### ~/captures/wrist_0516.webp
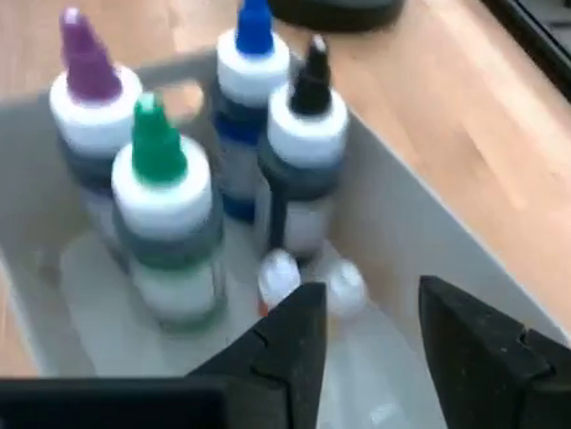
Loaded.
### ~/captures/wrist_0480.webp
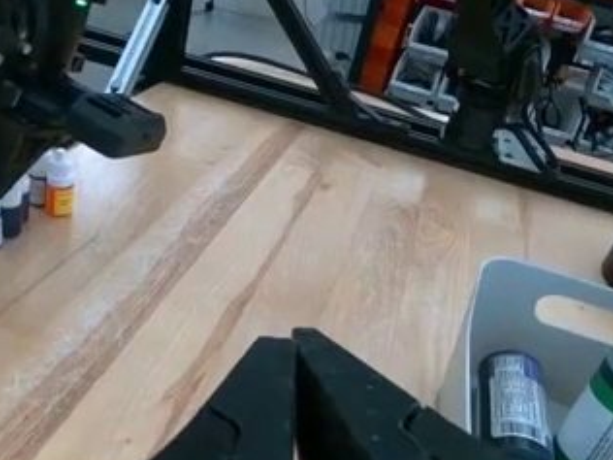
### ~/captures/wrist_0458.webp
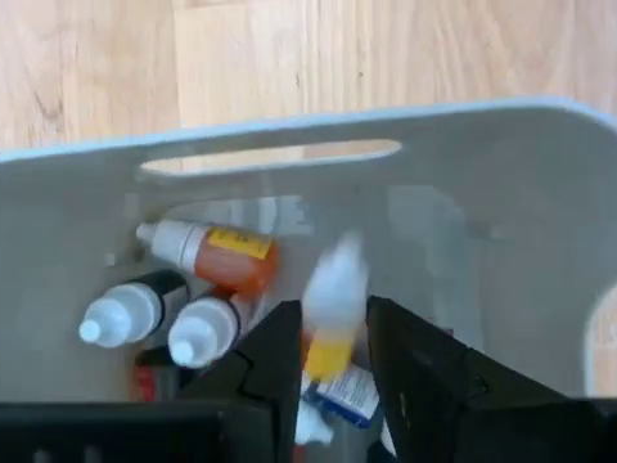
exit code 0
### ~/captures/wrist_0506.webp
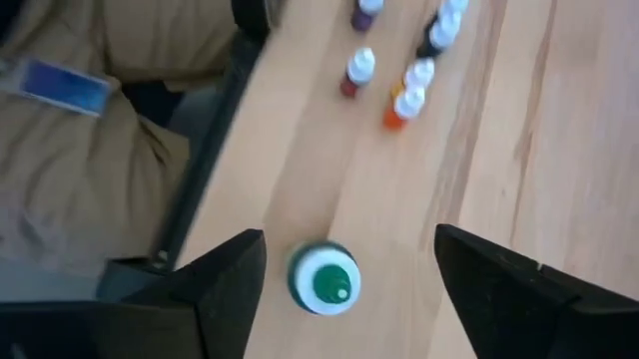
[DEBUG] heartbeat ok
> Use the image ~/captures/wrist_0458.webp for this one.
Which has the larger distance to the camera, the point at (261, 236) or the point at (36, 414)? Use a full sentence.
Looking at the point at (261, 236) and the point at (36, 414), the one further back is the point at (261, 236).
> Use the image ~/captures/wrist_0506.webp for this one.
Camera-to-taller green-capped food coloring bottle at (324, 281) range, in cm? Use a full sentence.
The depth at the taller green-capped food coloring bottle at (324, 281) is 12.8 cm.
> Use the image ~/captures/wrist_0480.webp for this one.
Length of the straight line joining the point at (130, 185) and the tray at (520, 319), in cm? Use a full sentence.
The distance separating the point at (130, 185) and the tray at (520, 319) is roughly 30.7 cm.
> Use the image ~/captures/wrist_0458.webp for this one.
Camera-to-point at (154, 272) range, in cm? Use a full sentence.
Judging by eye, the point at (154, 272) is 13.8 cm from the camera.
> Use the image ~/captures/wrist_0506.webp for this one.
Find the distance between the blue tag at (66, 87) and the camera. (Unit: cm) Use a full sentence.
The depth of the blue tag at (66, 87) is 39.7 cm.
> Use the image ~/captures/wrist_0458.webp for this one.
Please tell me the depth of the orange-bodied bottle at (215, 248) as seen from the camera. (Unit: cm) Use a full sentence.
Looking through the camera, the orange-bodied bottle at (215, 248) is about 13.0 cm away.
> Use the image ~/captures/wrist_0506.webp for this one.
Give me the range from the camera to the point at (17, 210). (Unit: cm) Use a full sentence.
The range from the camera to the point at (17, 210) is 37.8 cm.
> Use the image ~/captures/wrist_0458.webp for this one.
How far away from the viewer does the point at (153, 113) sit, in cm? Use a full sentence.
From where the picture was taken, the point at (153, 113) is about 15.2 cm away.
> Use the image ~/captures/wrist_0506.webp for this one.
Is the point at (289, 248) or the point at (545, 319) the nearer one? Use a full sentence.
Comparing the point at (289, 248) and the point at (545, 319), the smaller distance from the camera belongs to the point at (545, 319).
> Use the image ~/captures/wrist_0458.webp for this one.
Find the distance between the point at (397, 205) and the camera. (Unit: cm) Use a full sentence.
The photo places the point at (397, 205) at a depth of 13.5 cm.
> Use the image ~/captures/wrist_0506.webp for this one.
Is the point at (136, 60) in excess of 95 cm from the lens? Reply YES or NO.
NO.
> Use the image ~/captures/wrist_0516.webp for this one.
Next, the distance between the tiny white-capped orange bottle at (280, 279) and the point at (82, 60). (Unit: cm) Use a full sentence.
A straight line from the tiny white-capped orange bottle at (280, 279) to the point at (82, 60) would be 10.0 cm long.
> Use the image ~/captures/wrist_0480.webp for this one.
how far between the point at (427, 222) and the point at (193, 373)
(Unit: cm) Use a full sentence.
A string stretched from the point at (427, 222) to the point at (193, 373) would measure 29.6 cm.
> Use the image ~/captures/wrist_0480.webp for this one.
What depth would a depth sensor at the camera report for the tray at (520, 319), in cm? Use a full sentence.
Along the camera's viewing axis, the tray at (520, 319) is 36.2 cm out.
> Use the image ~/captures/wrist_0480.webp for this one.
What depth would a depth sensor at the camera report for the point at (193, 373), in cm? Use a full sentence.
The distance from the camera to the point at (193, 373) is 33.4 cm.
